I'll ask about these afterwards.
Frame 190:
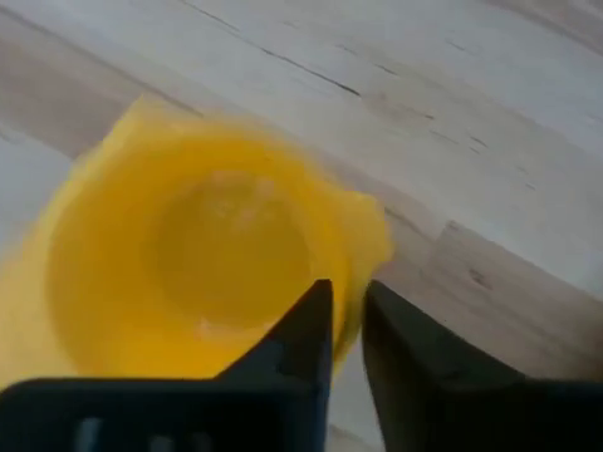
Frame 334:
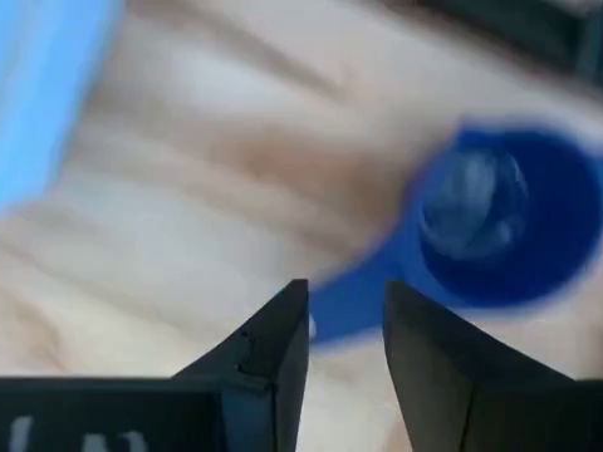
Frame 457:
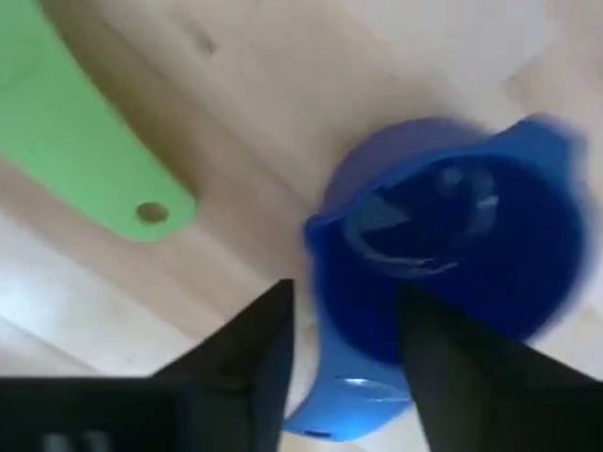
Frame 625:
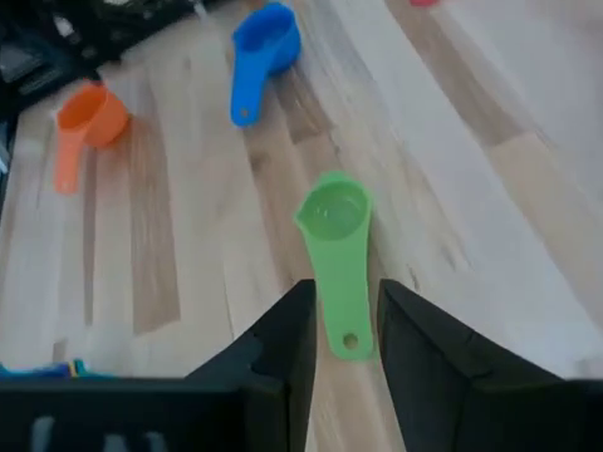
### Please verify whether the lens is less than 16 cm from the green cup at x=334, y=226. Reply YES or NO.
NO

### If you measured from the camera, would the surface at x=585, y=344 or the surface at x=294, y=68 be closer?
Looks like the surface at x=585, y=344.

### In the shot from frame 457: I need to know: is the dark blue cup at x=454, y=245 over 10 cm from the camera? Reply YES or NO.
YES

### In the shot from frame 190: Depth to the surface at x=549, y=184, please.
15.0 cm, roughly.

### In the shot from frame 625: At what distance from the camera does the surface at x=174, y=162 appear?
Estimated at 41.2 cm.

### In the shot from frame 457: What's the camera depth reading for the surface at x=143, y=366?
18.5 cm or so.

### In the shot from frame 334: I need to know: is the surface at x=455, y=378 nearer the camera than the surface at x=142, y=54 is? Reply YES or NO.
YES

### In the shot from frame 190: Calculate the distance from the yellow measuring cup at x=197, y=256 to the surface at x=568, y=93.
They're about 14.8 cm apart.

